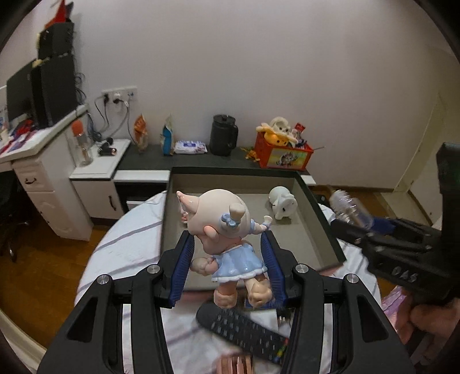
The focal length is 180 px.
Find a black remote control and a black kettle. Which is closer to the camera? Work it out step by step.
Black remote control: pixel (244, 330), depth ≈ 16.3 cm
Black kettle: pixel (222, 135), depth ≈ 95.5 cm
Compare the depths: 16.3 < 95.5
Answer: black remote control
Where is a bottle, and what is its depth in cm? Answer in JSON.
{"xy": [349, 208], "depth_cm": 15.9}
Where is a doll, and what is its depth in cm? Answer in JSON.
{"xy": [227, 230], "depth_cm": 9.2}
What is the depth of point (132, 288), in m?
0.061
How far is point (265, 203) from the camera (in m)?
0.369
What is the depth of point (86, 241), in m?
0.881
